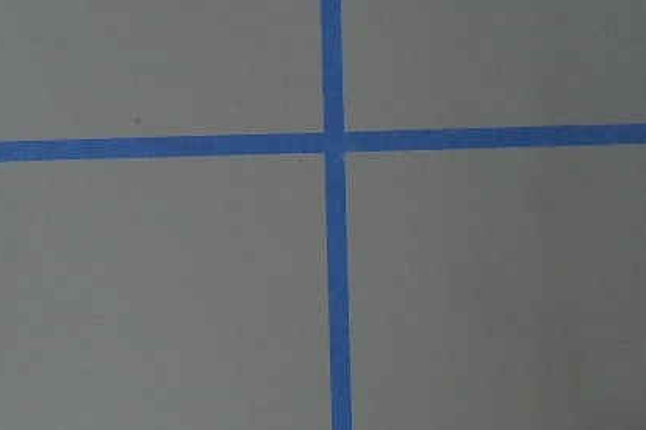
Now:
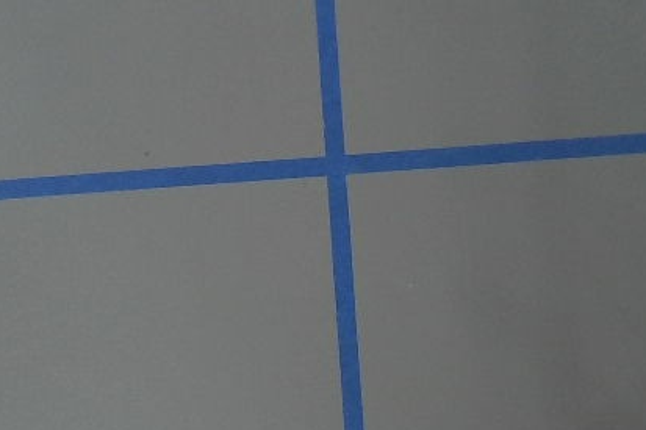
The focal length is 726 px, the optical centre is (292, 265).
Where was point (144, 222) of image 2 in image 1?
[132, 193]
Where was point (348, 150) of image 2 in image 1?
[347, 127]
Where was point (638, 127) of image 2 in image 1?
out of view
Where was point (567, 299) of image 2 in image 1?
[568, 292]
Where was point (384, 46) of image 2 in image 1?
[390, 19]
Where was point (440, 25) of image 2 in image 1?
[450, 0]
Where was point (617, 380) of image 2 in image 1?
[615, 378]
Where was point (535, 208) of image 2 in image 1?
[540, 196]
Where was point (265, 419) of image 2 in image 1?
[249, 403]
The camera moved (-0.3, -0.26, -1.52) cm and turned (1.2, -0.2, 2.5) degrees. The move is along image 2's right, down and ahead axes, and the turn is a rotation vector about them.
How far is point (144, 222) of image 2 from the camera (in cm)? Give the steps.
In image 1: (132, 193)
Lens distortion: small
Corrected for the turn = (132, 193) rotated by (-1.2, 0.2, -2.5) degrees = (132, 215)
Shift in x = 132 - 144 = -12 px
Pixels from centre = 132 - 292 = -160 px
Depth = (focal length * move right - pixels from centre * move ahead) / shift = (726 * (-0.3) - (-160) * (-1.52)) / (-12) = (-217.8 - 243.2) / (-12) = -461 / (-12) = 38.4 cm
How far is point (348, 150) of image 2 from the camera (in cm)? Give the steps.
In image 1: (347, 127)
Lens distortion: small
Corrected for the turn = (347, 127) rotated by (-1.2, 0.2, -2.5) degrees = (344, 140)
Shift in y = 140 - 150 = -10 px
Pixels from centre = 140 - 265 = -125 px
Depth = (focal length * move down - pixels from centre * move ahead) / shift = (726 * (-0.26) - (-125) * (-1.52)) / (-10) = (-188.76 - 190) / (-10) = -378.76 / (-10) = 37.9 cm
